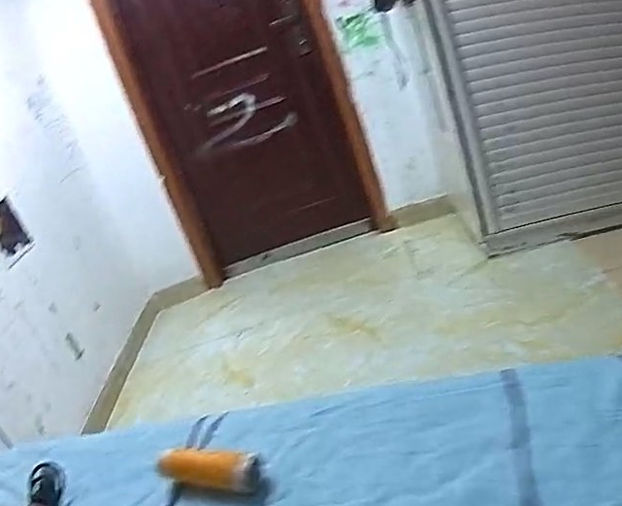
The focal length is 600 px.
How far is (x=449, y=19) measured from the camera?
5.996 feet

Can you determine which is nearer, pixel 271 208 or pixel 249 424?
pixel 249 424

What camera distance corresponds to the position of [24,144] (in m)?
2.08

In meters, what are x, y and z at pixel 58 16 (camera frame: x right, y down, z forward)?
(-1.118, -1.104, 2.337)

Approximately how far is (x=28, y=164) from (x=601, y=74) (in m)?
2.06

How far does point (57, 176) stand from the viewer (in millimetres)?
2282

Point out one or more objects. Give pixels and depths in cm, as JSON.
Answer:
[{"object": "dark door", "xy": [226, 82], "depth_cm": 254.2}]

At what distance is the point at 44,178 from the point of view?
2175 millimetres

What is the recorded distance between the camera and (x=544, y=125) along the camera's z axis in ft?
6.40

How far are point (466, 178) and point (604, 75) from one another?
63.1 centimetres

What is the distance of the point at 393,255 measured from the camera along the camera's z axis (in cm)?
242.7

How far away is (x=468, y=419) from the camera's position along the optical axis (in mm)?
244

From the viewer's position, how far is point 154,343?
8.131ft

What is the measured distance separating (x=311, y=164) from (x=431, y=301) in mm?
978

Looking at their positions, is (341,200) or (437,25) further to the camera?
(341,200)

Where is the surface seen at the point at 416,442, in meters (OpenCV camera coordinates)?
(0.045, 0.080, 0.243)

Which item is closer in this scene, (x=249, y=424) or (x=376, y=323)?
(x=249, y=424)

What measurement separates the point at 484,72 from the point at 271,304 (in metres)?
1.20
